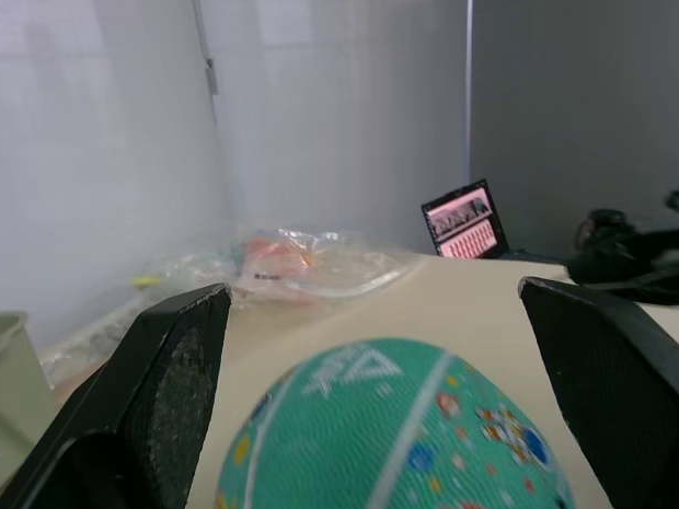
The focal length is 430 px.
Q: What's the depth to pixel (84, 345), in centimeters? Roughly is fine.
A: 50
Q: What's the depth to the open laptop located at (463, 219), in centimeters? Roughly is fine.
A: 114
Q: What's the depth to pixel (636, 382), in centimeters? Roughly is fine.
A: 7
Q: What's the depth to pixel (669, 368), in centimeters? Roughly is fine.
A: 6
Q: What's the depth to the ball located at (401, 439), in centimeters? Roughly is fine.
A: 16
Q: What's the depth to pixel (589, 309), in centimeters? Roughly is fine.
A: 8
Q: Find the real distance, not the image one, between the open laptop located at (463, 219) and the ball located at (401, 439). In centimeters, please. Roughly is fine.
A: 104
